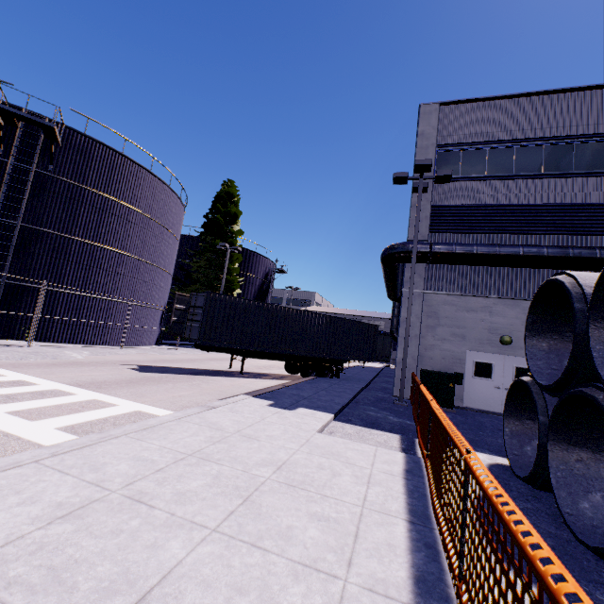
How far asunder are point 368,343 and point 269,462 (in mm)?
15094

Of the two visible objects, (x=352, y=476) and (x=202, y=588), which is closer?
(x=202, y=588)

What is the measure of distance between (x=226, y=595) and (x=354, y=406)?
349 inches

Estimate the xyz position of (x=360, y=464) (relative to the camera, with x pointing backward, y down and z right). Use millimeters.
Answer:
(-4922, 2653, 946)

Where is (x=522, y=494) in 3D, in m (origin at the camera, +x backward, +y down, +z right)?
(-5.01, 3.18, 3.65)

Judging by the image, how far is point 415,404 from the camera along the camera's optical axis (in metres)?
9.57

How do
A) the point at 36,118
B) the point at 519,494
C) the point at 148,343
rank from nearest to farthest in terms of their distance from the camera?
the point at 519,494 → the point at 36,118 → the point at 148,343

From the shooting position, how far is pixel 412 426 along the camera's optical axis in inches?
345

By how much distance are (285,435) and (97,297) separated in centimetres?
1783

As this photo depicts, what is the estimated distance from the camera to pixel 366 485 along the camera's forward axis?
13.8ft

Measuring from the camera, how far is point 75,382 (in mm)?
8938

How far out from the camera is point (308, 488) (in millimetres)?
3895

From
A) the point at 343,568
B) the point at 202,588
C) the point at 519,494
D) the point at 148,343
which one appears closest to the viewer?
the point at 202,588

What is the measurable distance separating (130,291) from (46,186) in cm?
727

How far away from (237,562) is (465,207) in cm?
1630

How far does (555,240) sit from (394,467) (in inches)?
545

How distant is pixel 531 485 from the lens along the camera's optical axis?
5.37 meters

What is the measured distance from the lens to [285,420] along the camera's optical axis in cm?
697

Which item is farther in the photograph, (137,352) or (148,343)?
(148,343)

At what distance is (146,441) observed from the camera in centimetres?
470

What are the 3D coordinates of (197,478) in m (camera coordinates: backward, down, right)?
(-3.75, 2.20, -1.29)

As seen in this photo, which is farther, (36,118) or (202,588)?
(36,118)

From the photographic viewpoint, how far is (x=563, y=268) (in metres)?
12.1
